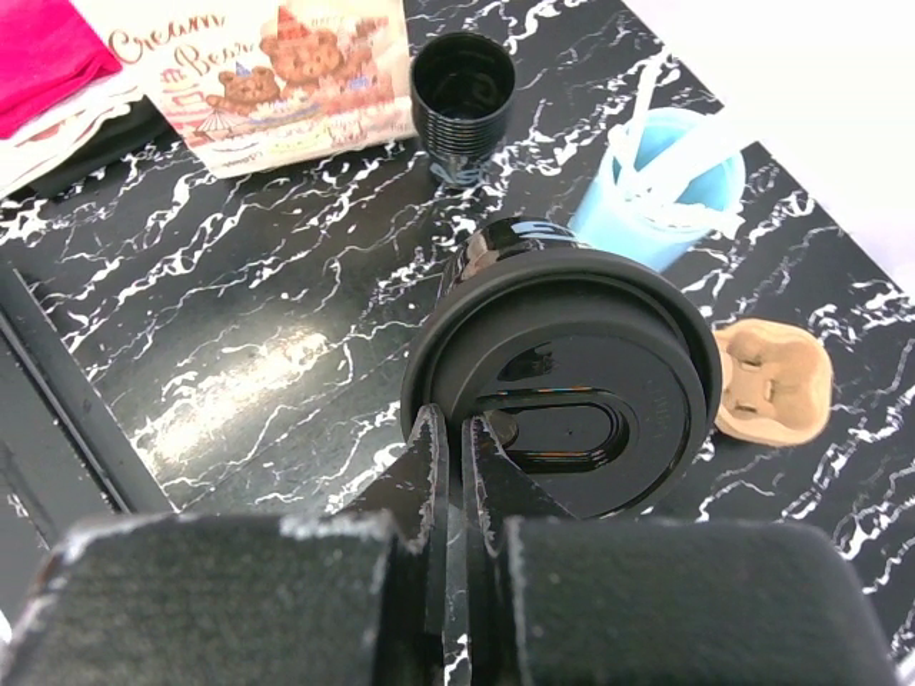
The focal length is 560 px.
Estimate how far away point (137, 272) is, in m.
0.555
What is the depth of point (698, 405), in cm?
13.9
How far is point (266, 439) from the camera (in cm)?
52.6
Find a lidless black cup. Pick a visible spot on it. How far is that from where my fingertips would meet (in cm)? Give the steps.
Where the fingertips would meet: at (456, 422), depth ≈ 14.9 cm
Lidless black cup: at (462, 75), depth ≈ 50.4 cm
Forward = object depth - fingertip depth = 50.4 - 14.9 = 35.5 cm
Right of the fingertips ≈ 0.1 cm
Down from the fingertips ≈ -26.7 cm
Total distance = √(forward² + right² + down²) = √(35.5² + 0.1² + (-26.7)²) = 44.4 cm
